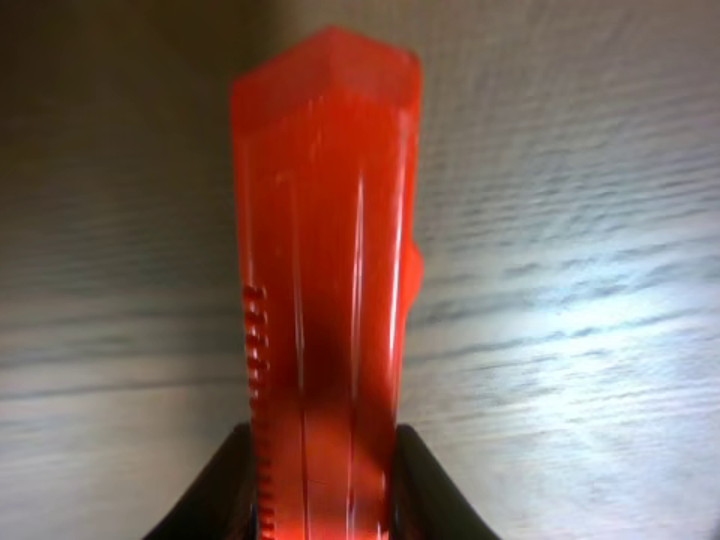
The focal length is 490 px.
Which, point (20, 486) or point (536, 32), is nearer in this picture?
point (536, 32)

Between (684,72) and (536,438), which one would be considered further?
(536,438)

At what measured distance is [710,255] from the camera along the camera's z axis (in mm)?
109

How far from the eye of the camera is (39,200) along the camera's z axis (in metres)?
0.10

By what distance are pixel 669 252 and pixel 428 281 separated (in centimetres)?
5.2

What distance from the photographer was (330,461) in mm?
77

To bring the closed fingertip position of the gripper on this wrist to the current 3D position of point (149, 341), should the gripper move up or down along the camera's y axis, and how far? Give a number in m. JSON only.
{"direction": "up", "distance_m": 0.018}

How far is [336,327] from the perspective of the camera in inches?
2.78

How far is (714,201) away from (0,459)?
0.18 meters

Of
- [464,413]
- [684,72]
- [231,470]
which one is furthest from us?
[464,413]

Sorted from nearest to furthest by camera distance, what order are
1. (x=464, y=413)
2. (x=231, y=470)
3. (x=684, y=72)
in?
(x=231, y=470) < (x=684, y=72) < (x=464, y=413)

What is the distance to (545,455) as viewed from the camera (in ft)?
0.44

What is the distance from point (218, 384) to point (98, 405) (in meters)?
0.03

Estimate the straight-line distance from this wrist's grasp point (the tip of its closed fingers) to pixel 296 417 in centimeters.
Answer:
2.3

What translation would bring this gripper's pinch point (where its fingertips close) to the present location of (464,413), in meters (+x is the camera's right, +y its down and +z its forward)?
(0.033, 0.002, 0.031)

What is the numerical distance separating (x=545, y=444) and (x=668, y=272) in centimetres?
5.3

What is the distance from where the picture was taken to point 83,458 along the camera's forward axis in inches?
4.98

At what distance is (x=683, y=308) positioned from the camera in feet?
0.38

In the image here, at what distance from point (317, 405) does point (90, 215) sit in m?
0.06

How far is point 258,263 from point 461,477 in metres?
0.10

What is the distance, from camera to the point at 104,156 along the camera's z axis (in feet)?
0.30

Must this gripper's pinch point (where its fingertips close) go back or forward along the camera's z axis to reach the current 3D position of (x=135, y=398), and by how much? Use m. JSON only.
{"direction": "forward", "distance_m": 0.024}

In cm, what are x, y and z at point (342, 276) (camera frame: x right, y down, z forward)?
(-0.3, 0.1, 6.8)

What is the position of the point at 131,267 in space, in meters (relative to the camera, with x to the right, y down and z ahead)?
(-0.050, 0.000, 0.103)

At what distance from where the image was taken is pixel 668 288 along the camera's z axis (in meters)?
0.11

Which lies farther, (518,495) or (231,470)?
(518,495)

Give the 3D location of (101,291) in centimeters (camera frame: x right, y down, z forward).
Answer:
(-5.8, 0.5, 10.6)
